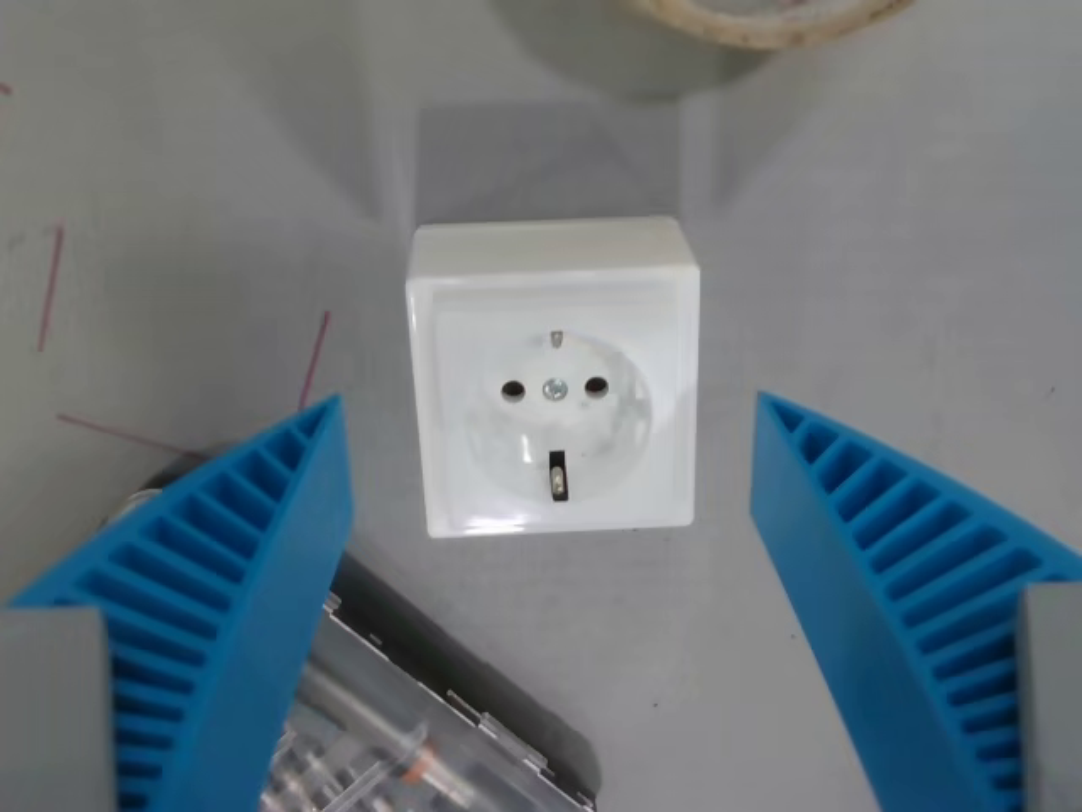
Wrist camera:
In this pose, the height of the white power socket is 5.1cm.
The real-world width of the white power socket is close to 5.9cm.
